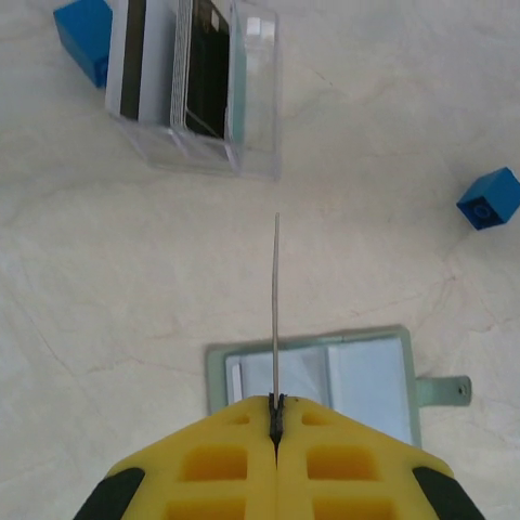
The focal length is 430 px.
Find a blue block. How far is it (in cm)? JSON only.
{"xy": [493, 197], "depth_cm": 34.1}
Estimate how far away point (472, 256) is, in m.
0.367
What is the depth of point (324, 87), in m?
0.343
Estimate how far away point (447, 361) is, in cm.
34.6
